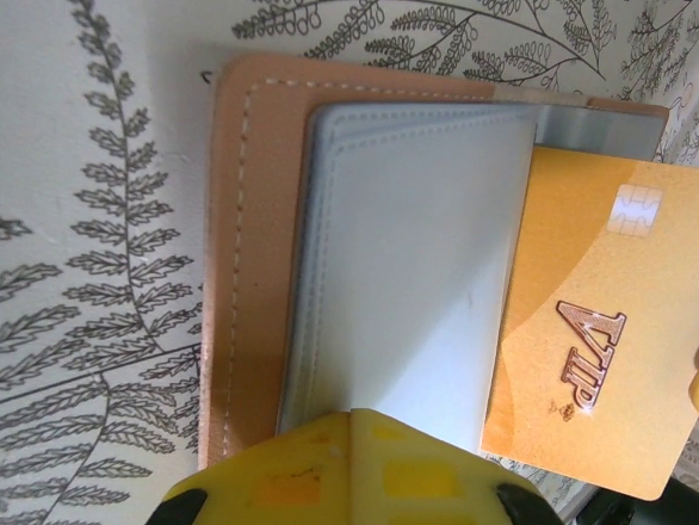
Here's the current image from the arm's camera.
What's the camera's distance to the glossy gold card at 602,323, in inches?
about 4.5 inches
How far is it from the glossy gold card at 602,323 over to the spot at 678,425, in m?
about 0.031 meters
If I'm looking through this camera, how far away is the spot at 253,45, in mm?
about 62 millimeters
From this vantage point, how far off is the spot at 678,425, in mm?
about 115 millimeters
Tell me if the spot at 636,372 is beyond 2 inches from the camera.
yes
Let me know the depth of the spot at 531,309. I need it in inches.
about 4.8 inches
